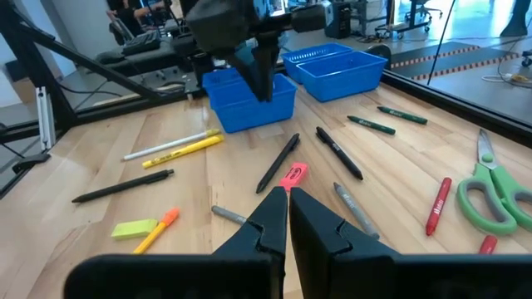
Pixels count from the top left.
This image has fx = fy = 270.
Input: If the photo were rotated 180 degrees, which side would the red crayon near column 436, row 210 end up on, right or left? Answer in JSON.
Output: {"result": "left"}
Input: If I draw an arrow from the gripper to the green-handled scissors, does it point left or right? Answer in JSON.
Output: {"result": "right"}
Input: Which side of the frame, right or left, holds the green-handled scissors? Answer in JSON.
Output: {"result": "right"}
Input: A bar sliding in from the right side of the image would reach which one last, the pink eraser or the red crayon? Answer in JSON.
Output: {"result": "the pink eraser"}
